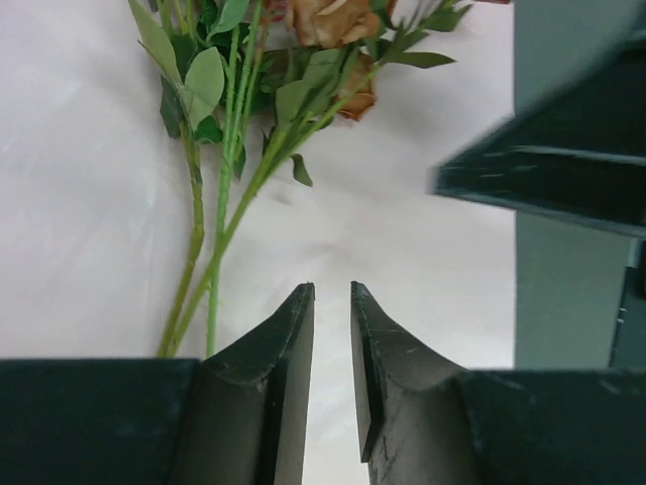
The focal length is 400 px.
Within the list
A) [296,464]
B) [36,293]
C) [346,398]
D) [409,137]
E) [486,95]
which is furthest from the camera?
[486,95]

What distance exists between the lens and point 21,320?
0.217 m

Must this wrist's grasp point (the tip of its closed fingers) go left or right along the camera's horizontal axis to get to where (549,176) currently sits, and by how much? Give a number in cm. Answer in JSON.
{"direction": "right", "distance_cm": 7.9}

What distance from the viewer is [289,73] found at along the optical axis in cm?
21.8

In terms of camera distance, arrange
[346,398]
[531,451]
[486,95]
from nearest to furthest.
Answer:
[531,451] → [346,398] → [486,95]

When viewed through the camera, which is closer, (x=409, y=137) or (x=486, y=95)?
(x=409, y=137)

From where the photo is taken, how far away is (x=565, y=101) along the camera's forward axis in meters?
0.139

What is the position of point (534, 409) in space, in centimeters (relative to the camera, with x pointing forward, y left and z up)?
(3.2, -1.7, -1.3)

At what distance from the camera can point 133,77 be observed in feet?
0.799

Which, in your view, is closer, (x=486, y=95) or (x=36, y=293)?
(x=36, y=293)

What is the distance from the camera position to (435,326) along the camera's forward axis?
28.8 centimetres

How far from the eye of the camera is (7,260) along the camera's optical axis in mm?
217

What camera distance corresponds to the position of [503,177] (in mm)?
151

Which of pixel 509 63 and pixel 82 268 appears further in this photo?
pixel 509 63

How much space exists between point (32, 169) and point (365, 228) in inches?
8.12

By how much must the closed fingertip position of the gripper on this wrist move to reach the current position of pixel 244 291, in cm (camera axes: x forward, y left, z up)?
(10.3, 5.4, -1.2)

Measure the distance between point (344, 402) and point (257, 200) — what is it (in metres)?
0.146

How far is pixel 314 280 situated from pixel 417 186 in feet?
0.344

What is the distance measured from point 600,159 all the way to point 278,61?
0.643ft

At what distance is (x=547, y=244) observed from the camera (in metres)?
0.323

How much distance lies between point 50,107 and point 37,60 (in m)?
0.029

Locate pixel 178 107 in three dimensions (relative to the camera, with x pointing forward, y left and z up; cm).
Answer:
(22.6, 8.7, 7.8)

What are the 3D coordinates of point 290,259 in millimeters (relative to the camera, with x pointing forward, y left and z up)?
(262, 25, -11)

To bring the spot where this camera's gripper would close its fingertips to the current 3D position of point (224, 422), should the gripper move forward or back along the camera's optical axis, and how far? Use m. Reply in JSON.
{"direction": "back", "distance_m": 0.108}

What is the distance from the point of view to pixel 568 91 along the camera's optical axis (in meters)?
0.138

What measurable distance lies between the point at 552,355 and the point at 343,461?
0.616ft

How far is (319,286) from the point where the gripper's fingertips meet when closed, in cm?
11.7
